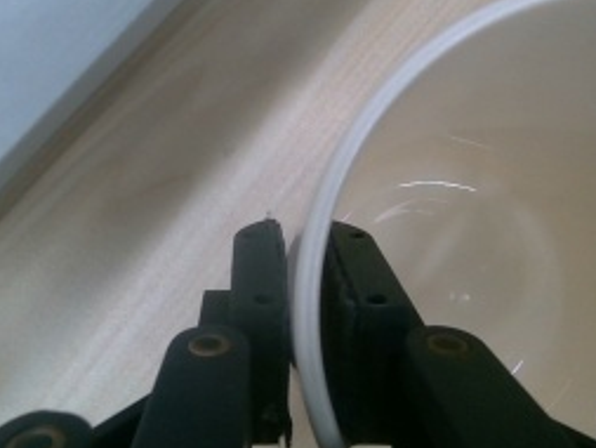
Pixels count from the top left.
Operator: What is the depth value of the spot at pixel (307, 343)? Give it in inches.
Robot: 3.2 in
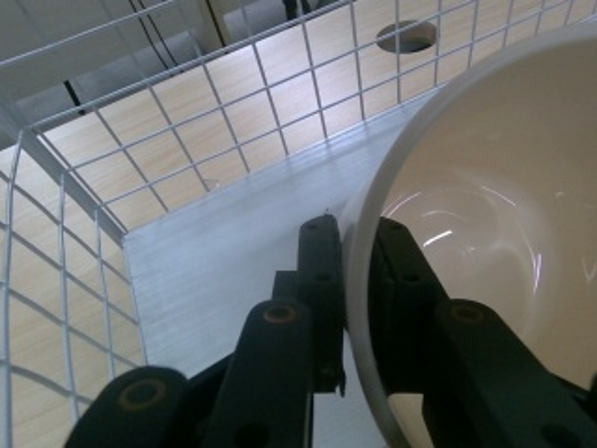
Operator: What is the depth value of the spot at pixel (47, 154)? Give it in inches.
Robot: 7.2 in
